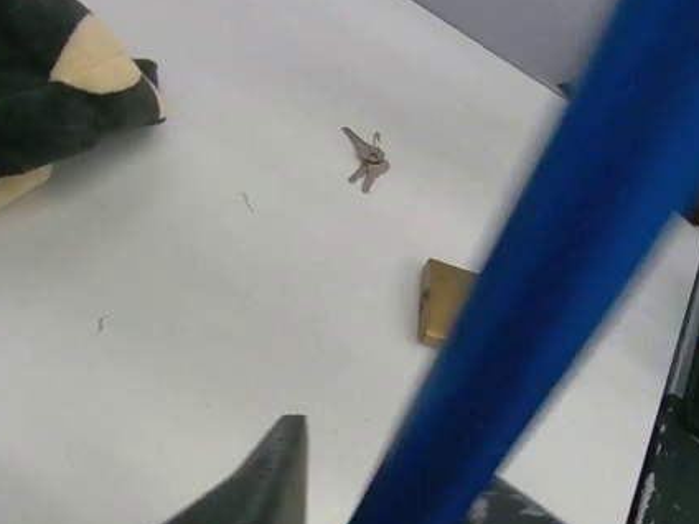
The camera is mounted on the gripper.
[request] fingertips to the small key at (371, 170) under 0.91 meters? True or false?
[reply] True
